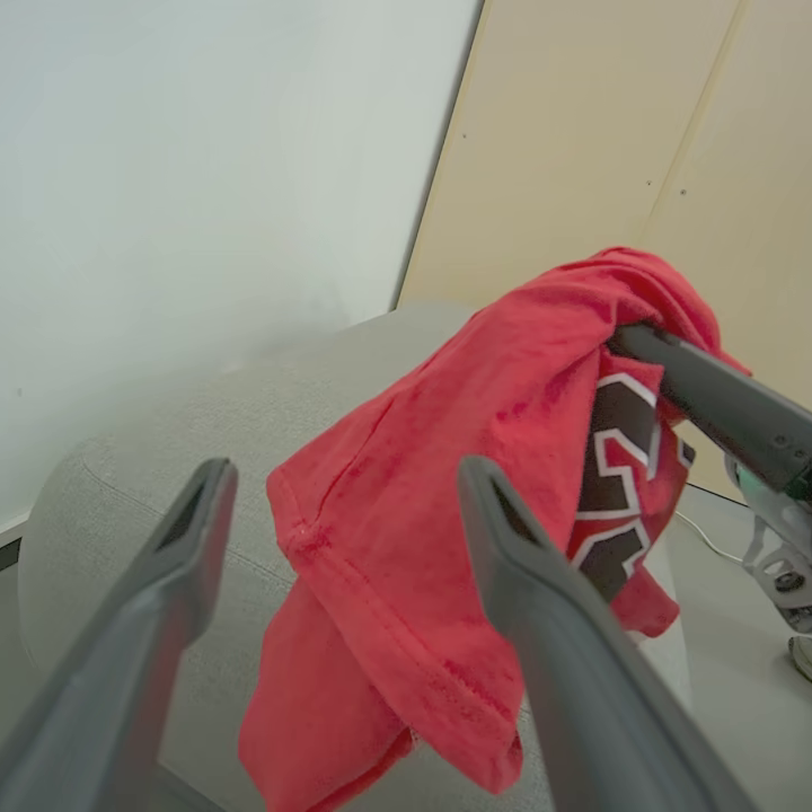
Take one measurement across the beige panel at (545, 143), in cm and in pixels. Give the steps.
True size: about 57.1 cm
Edges: (452, 116), (664, 178)
Size in the image = sqrt((664 - 452)^2 + (178 - 116)^2) = 221 px
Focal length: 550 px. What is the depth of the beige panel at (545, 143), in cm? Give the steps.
Distance from the camera = focal length * true size / size in the image = 550 * 57.1 / 221 = 142.1 cm
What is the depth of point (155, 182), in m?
0.711
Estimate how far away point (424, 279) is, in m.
1.689
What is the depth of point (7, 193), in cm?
54.5
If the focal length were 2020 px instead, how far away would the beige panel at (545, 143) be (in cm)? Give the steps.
Distance from the camera = focal length * true size / size in the image = 2020 * 57.1 / 221 = 521.9 cm
